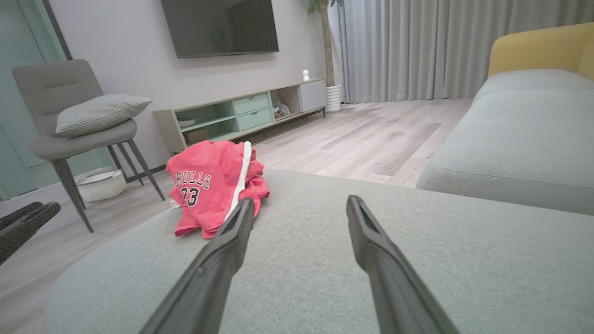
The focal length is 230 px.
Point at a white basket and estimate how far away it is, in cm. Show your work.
Position in the image: (100, 184)
Edge pixels: (98, 173), (104, 199)
Size in pixels = sqrt((104 - 98)^2 + (199 - 173)^2) = 27 px
Real size ≈ 19.8 cm
Depth = focal length * real size / size in pixels = 230 * 19.8 / 27 = 168.7 cm
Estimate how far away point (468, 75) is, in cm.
277.1
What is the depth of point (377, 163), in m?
1.44
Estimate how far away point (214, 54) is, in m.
2.11
